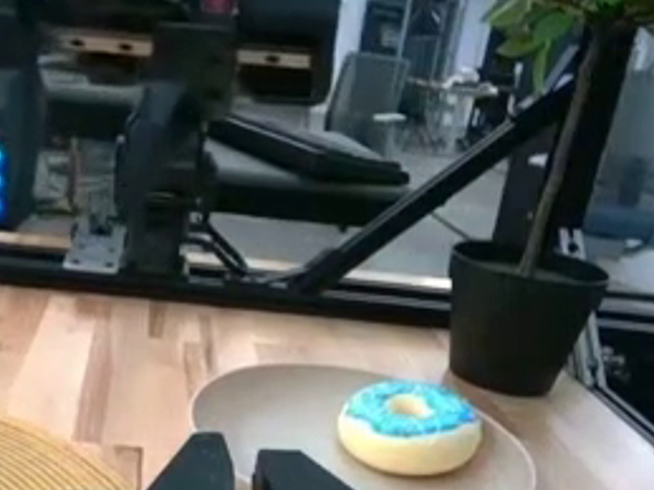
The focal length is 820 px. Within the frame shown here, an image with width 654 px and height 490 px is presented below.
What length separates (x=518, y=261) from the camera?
31.78 inches

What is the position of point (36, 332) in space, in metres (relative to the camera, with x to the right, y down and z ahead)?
(-0.257, 0.076, 0.691)

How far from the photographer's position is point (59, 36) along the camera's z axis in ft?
1.049

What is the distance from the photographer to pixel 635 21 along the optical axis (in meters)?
0.667

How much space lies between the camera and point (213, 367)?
682 mm

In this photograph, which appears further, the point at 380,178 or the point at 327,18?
the point at 380,178

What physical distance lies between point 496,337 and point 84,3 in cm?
51.2

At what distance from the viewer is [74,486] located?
1.444 feet

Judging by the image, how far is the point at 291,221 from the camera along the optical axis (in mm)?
1139

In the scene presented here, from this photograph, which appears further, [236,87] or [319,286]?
[319,286]

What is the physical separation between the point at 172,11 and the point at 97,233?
24.32 inches

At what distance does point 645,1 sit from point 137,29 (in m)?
0.454

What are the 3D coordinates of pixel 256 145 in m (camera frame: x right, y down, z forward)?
(-0.104, -0.140, 1.179)

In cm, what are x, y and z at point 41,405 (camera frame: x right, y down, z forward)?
(-20.4, 11.4, 55.5)

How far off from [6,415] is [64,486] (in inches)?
4.63

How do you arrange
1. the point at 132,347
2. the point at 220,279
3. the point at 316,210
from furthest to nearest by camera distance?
the point at 316,210 > the point at 220,279 > the point at 132,347

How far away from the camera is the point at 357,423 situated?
0.507 m

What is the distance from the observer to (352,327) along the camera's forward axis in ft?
2.802

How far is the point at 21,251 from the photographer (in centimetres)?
88.6

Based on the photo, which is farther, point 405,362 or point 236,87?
point 405,362

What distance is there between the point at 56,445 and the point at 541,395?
44.5 cm

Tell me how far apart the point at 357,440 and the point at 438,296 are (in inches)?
17.49

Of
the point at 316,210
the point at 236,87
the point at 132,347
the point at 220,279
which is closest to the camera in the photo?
the point at 236,87
